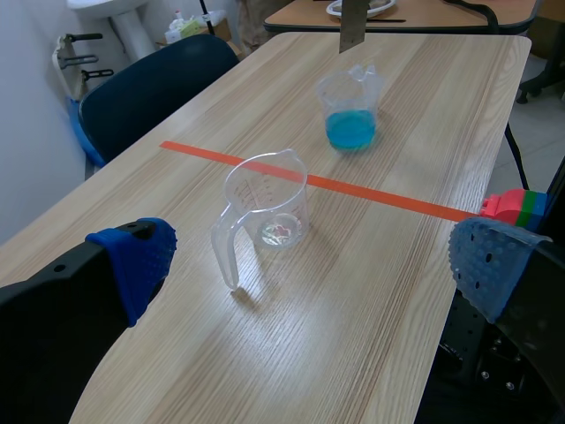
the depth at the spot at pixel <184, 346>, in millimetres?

352 millimetres or so.

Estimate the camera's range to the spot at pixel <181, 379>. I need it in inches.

Roughly 12.9 inches.

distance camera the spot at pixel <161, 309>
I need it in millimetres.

Around 389 millimetres.

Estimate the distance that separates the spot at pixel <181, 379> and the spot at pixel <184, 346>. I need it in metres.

Somewhere around 0.033 metres.

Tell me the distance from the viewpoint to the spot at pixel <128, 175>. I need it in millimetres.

Approximately 591 millimetres.

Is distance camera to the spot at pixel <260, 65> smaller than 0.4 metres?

no

